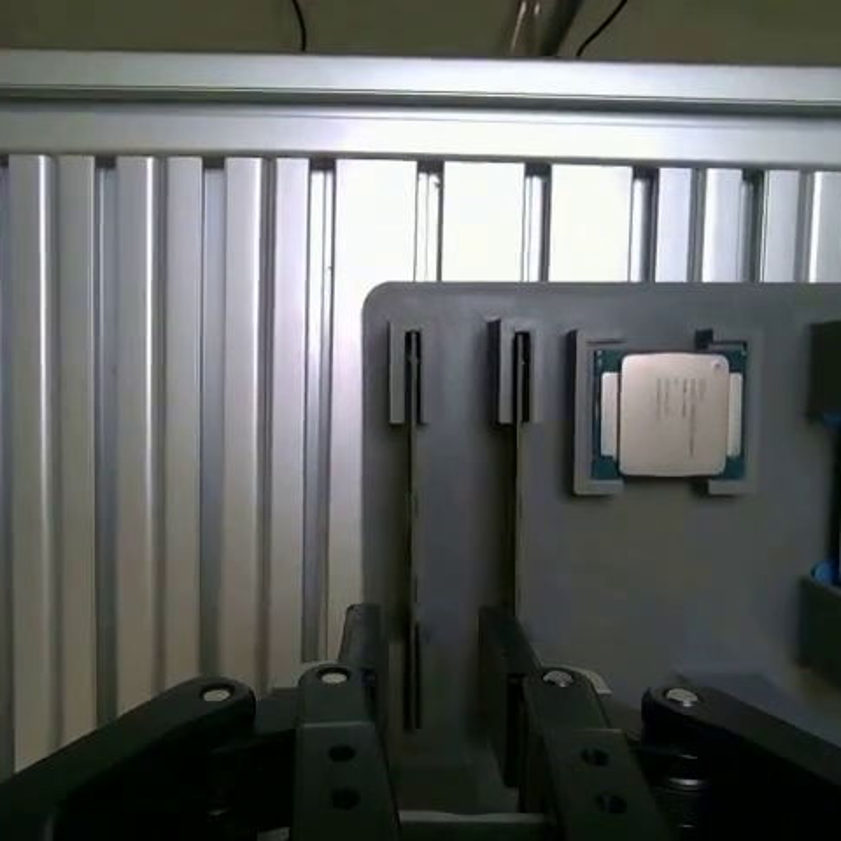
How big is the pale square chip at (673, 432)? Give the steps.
Physical size ≈ 4.2 cm
Edge pixels: (673, 353), (673, 475)
Apparent size = 475 - 353 = 122 px
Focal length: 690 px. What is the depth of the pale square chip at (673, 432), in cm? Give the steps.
Distance from the camera = focal length × physical size / apparent size = 690 × 4.2 / 122 = 23.8 cm
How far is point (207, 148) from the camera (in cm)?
25.2
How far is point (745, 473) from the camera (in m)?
0.239
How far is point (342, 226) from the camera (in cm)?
25.3
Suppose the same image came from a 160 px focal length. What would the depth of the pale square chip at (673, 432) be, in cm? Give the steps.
Distance from the camera = focal length × physical size / apparent size = 160 × 4.2 / 122 = 5.5 cm
